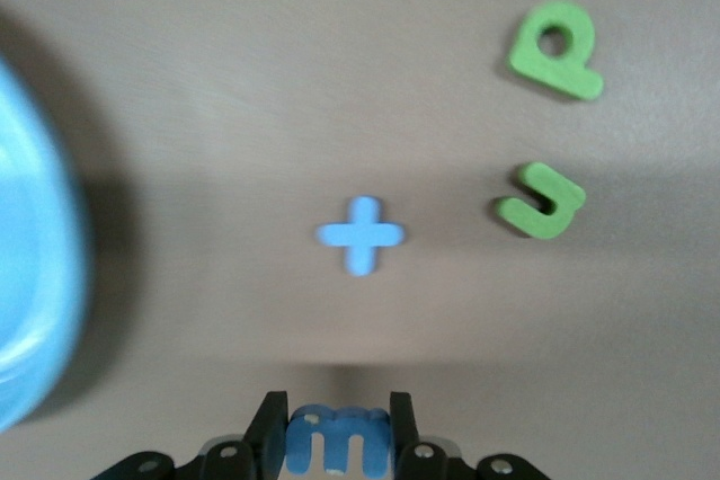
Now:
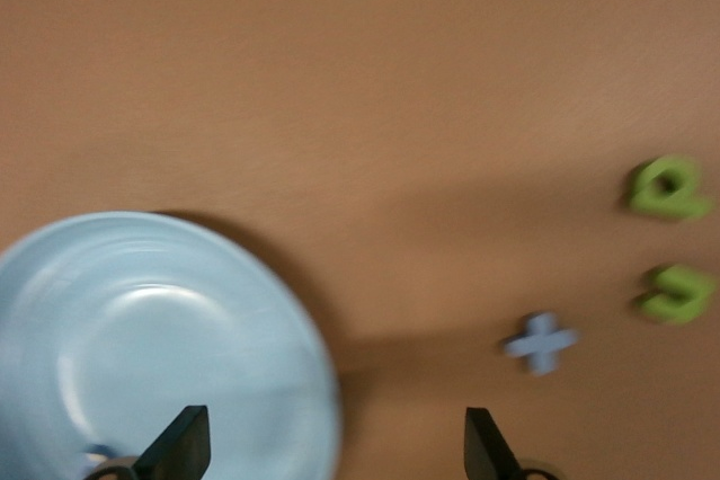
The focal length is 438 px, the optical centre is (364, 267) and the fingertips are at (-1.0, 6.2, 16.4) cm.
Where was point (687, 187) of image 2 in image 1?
[577, 54]
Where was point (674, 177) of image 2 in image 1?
[563, 36]
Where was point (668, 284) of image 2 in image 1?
[529, 188]
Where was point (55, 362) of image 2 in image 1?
out of view
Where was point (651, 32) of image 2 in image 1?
out of view
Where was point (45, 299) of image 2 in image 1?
out of view
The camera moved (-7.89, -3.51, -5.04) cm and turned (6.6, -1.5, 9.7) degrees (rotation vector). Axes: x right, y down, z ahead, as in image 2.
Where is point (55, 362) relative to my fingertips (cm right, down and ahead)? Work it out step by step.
Same point in image 1: out of view, so can't triangulate
Depth by eye ≈ 23.6 cm
Right of the camera ≈ -16.8 cm
Down from the camera ≈ 5.2 cm
From the fingertips = (right, down, depth) - fingertips = (-16.8, 5.2, 23.6) - (-1.0, 6.2, 16.4) = (-15.8, -1.0, 7.2) cm
Would the fingertips close on that exact spot? no
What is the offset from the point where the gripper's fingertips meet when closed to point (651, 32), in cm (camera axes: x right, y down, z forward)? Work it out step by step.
Same point in image 1: out of view, so can't triangulate
Depth by eye ≈ 19.5 cm
Right of the camera ≈ 12.9 cm
Down from the camera ≈ -10.6 cm
From the fingertips = (right, down, depth) - fingertips = (12.9, -10.6, 19.5) - (-1.0, 6.2, 16.4) = (13.9, -16.8, 3.1) cm
Would the fingertips close on that exact spot? no
